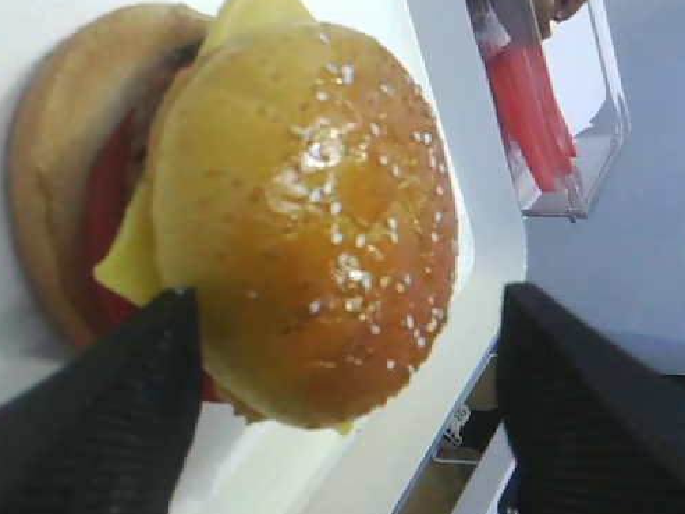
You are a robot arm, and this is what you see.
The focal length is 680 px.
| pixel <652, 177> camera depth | 1533mm |
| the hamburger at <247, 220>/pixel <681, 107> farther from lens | pixel <681, 107> |
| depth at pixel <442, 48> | 300mm |
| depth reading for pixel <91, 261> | 143mm |
